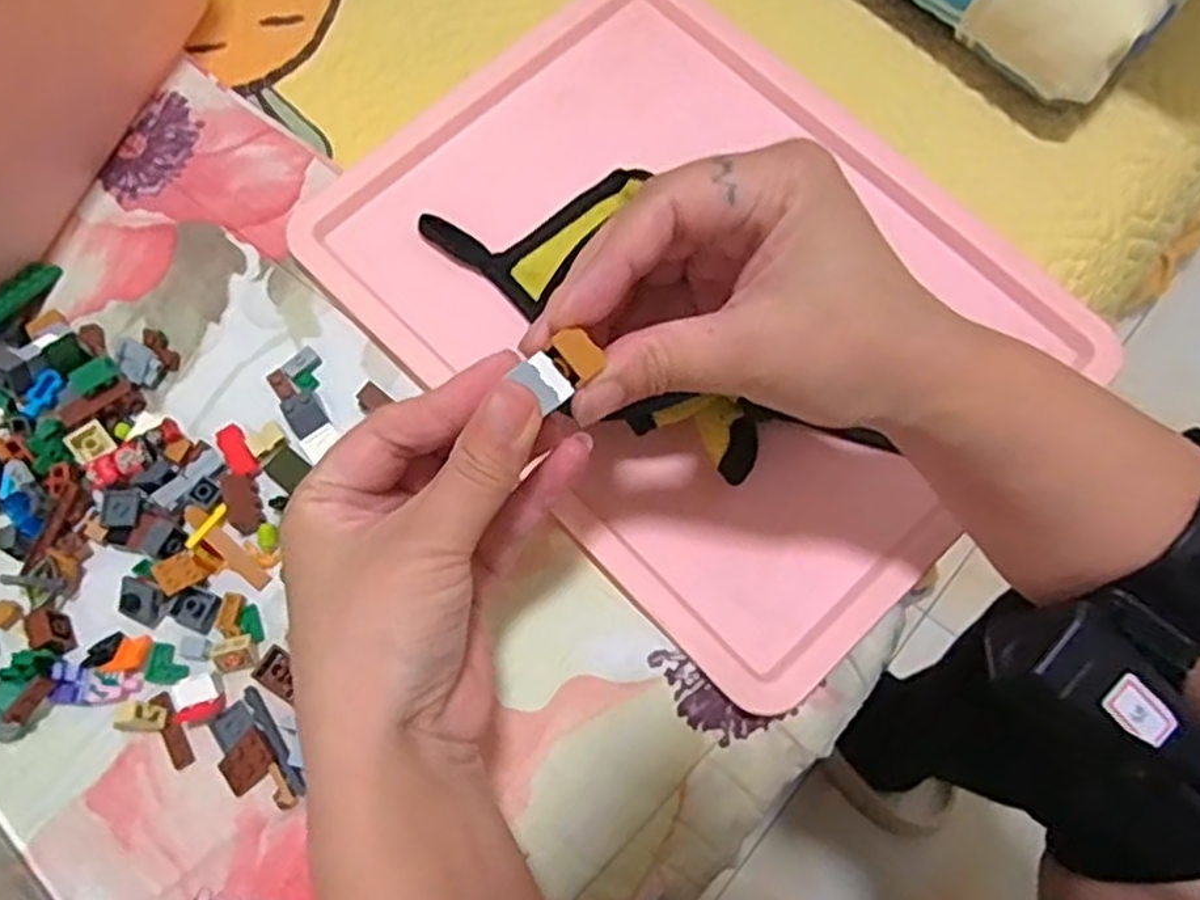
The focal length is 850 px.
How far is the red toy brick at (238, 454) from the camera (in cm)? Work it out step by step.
Edges: (225, 426), (252, 477)
Physical size ~ 2.5 cm
Size in the image = sqrt((252 - 225)**2 + (477 - 426)**2) = 58 px
Distance from the camera = focal length * physical size / size in the image = 850 * 2.5 / 58 = 36.6 cm
